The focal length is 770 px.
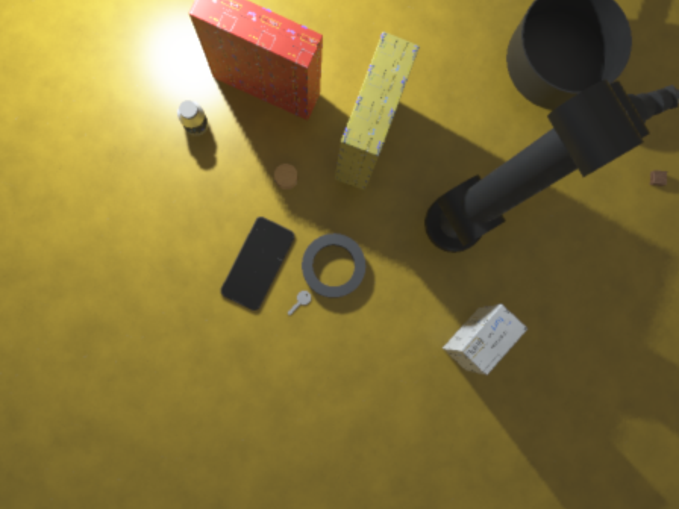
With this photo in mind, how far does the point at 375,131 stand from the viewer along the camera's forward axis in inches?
45.21

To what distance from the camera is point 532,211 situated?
143.2 cm

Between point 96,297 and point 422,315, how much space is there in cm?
57.8

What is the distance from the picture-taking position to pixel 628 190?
1.44m

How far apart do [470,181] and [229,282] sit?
46.5 cm

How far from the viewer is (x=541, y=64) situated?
1.46 m

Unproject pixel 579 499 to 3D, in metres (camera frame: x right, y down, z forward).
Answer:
(0.438, 0.447, 1.382)

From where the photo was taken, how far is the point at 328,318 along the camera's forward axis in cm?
139.7

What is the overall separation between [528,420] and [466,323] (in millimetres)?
212

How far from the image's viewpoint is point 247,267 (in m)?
1.39

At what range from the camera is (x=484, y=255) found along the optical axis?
4.659 ft

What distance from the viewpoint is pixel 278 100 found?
138.9 centimetres

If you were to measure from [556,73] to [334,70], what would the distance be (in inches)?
16.60

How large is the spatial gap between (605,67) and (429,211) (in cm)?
44.7

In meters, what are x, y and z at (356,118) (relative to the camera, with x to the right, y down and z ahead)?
(0.026, -0.200, 1.149)

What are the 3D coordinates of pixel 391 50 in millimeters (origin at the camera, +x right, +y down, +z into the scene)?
(79, -304, 1162)

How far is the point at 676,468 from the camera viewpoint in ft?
4.58
